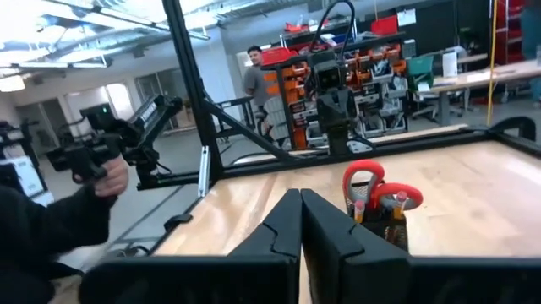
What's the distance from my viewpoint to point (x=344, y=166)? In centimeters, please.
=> 70.2 cm
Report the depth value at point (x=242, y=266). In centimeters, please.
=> 3.5 cm
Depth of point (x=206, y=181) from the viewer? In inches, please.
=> 28.9 in
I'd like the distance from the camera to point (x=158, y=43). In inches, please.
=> 187.2 in
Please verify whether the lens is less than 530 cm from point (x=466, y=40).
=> yes
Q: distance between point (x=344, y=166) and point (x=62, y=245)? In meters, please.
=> 0.639 m
